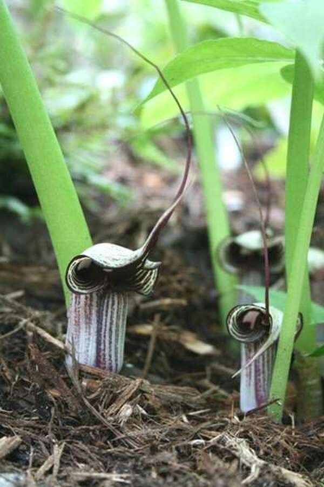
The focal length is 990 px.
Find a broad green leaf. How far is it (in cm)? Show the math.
Pixel: (220, 59)
Edge pixels: (144, 100), (291, 49)
Apparent size = √((291 − 144)² + (100 − 49)²) = 156 px
Physical size ≈ 10.1 cm
Depth = focal length × physical size / apparent size = 990 × 10.1 / 156 = 64.1 cm
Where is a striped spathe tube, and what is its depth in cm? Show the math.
Pixel: (103, 302)
Edge pixels: (86, 363), (120, 245)
Apparent size = √((120 − 86)² + (363 − 245)²) = 123 px
Physical size ≈ 8.4 cm
Depth = focal length × physical size / apparent size = 990 × 8.4 / 123 = 67.6 cm
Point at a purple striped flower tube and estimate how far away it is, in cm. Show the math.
Pixel: (256, 350)
Edge pixels: (254, 408), (258, 302)
Apparent size = √((258 − 254)² + (408 − 302)²) = 106 px
Physical size ≈ 7.4 cm
Depth = focal length × physical size / apparent size = 990 × 7.4 / 106 = 69.1 cm
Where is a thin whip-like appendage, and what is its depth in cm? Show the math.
Pixel: (261, 220)
Edge pixels: (219, 108), (268, 322)
Apparent size = √((268 − 219)² + (322 − 108)²) = 220 px
Physical size ≈ 14.4 cm
Depth = focal length × physical size / apparent size = 990 × 14.4 / 220 = 64.8 cm
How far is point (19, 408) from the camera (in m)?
0.658
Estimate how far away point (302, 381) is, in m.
0.732
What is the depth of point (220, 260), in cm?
89.1
